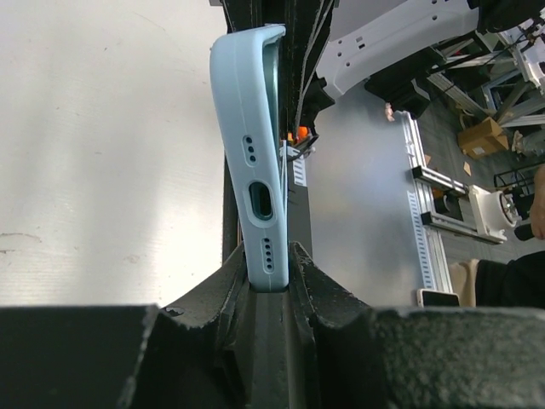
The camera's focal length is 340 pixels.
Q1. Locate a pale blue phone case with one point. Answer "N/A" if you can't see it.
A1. (253,162)

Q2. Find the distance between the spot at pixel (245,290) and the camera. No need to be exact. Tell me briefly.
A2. I'd say 9 cm.

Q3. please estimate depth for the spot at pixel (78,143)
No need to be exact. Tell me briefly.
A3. Somewhere near 39 cm.

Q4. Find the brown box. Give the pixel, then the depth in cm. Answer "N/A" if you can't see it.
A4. (483,137), 274 cm

